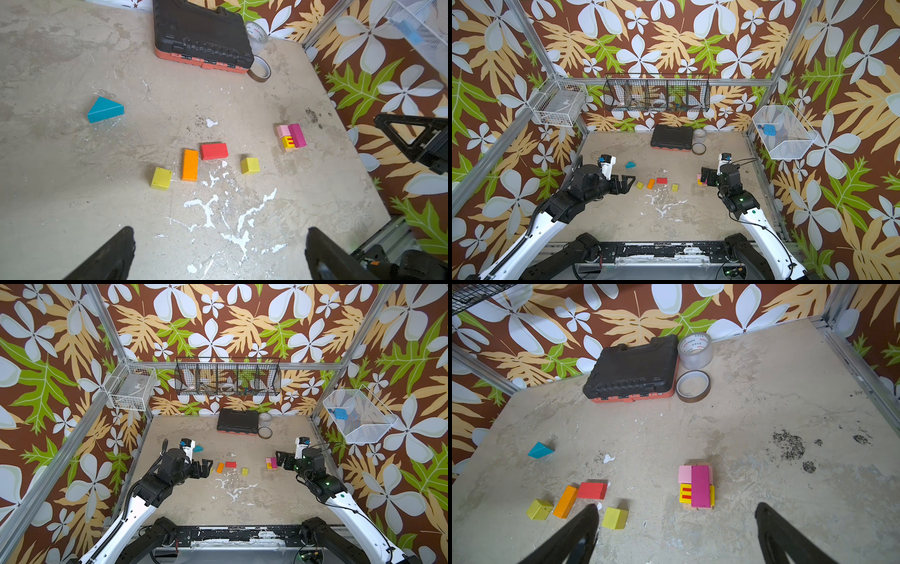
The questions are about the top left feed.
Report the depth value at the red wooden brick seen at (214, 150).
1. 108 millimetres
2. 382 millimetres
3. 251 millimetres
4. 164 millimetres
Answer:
2.
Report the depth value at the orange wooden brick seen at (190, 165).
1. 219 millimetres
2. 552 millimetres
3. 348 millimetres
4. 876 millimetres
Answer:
3.
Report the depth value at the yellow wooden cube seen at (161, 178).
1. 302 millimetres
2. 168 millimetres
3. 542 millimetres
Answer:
1.
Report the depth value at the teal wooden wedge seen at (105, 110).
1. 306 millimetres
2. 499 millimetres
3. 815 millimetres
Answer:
1.
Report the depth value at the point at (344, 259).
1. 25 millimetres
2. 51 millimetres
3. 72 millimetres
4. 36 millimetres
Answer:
3.
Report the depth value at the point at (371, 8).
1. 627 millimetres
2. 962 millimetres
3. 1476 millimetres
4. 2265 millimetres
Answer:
1.
